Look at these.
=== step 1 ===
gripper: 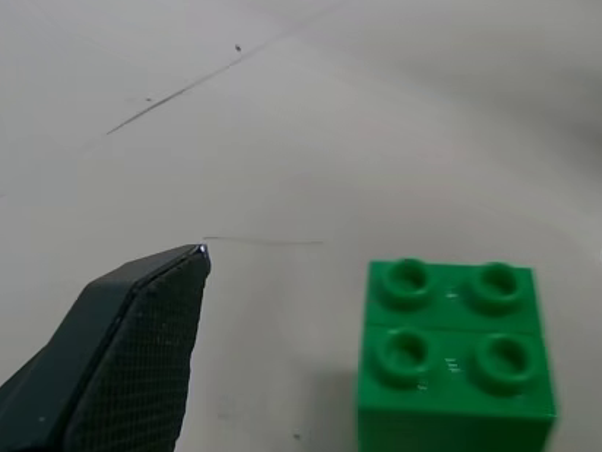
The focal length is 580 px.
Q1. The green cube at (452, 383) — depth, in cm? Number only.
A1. 9.0

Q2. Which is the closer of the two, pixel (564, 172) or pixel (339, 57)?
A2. pixel (564, 172)

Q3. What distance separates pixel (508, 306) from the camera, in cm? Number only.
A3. 9.8

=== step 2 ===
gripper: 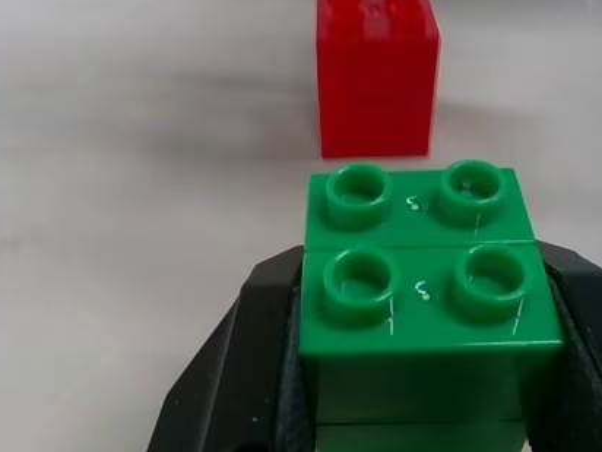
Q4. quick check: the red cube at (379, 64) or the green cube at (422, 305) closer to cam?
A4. green cube

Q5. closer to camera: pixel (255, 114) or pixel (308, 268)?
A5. pixel (308, 268)

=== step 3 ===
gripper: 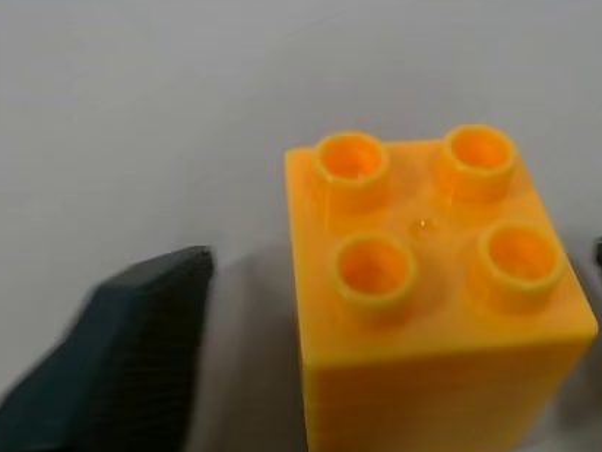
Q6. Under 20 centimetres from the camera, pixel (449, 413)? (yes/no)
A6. yes

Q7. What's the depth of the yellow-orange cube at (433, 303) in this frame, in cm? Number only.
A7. 7.0

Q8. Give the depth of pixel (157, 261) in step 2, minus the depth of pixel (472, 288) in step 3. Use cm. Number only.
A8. 6.9

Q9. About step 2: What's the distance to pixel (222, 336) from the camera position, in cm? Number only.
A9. 7.5

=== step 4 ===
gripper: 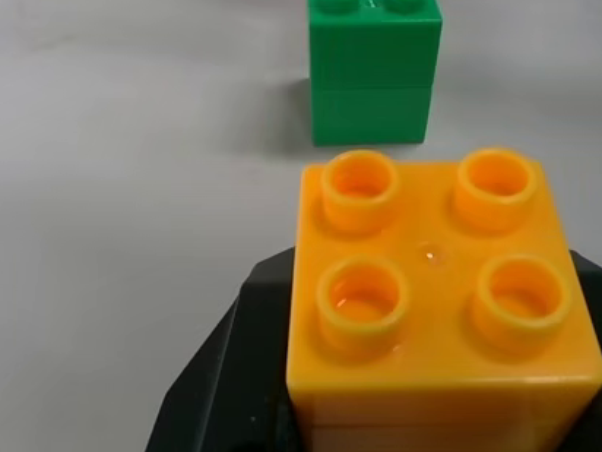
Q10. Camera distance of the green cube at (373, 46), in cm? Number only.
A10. 13.6

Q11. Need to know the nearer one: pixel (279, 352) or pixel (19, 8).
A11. pixel (279, 352)

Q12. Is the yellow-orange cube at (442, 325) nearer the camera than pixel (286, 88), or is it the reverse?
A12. yellow-orange cube at (442, 325)

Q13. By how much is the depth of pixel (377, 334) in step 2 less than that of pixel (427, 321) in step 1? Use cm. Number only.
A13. 3.0

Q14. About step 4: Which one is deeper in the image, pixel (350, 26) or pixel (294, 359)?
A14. pixel (350, 26)

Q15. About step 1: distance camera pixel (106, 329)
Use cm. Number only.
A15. 6.9

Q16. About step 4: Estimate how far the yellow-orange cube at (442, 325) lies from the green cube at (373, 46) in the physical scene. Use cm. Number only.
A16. 9.1

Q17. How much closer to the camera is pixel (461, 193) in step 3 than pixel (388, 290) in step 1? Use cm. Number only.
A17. 2.3

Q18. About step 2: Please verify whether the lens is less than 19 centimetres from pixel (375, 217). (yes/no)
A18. yes

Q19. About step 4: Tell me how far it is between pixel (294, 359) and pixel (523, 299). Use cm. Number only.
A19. 2.7

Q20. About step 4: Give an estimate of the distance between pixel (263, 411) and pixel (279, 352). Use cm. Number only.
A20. 0.9

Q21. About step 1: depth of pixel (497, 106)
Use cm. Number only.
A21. 21.2

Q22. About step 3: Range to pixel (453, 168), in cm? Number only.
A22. 8.0

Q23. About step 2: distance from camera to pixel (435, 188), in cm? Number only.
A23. 8.9

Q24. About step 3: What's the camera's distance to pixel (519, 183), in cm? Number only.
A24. 8.4

